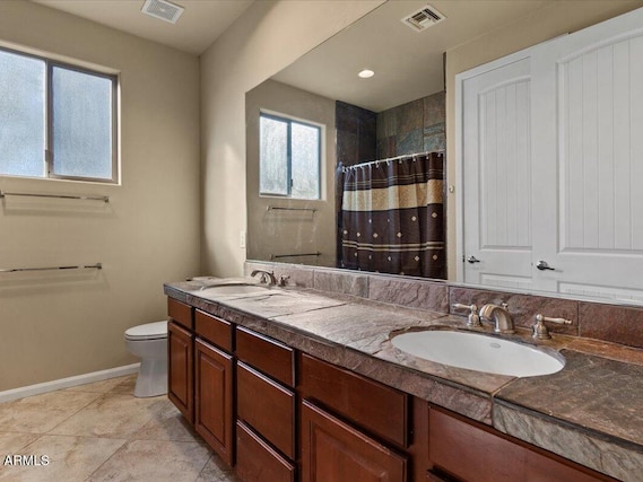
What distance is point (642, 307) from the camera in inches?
36.0

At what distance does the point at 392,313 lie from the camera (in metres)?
1.36

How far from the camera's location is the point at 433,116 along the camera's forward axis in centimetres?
142

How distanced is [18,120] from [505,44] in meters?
2.98

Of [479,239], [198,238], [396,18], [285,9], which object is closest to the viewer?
[479,239]

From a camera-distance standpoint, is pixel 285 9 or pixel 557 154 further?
pixel 285 9

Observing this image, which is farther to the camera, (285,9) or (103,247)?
(103,247)

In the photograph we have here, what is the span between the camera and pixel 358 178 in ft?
5.81

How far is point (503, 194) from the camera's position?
1208 millimetres

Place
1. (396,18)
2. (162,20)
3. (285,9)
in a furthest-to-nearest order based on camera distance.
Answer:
(162,20) > (285,9) > (396,18)

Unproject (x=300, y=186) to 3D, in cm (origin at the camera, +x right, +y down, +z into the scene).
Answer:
(-13, -33, 221)

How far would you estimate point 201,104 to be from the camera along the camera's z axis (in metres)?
3.25

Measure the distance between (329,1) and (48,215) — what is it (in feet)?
7.59

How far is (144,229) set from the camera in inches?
117

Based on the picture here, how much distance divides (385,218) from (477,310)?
23.7 inches

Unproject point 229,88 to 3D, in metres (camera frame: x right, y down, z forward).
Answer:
(-0.70, -1.17, 2.82)

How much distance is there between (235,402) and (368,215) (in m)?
1.01

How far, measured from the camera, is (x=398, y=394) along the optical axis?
0.82 metres

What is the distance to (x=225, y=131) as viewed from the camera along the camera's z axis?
2.87 meters

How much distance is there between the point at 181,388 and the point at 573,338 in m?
1.88

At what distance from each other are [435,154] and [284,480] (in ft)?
4.22

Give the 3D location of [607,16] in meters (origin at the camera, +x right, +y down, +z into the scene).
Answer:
(0.79, -0.62, 0.99)

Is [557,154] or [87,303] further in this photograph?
[87,303]
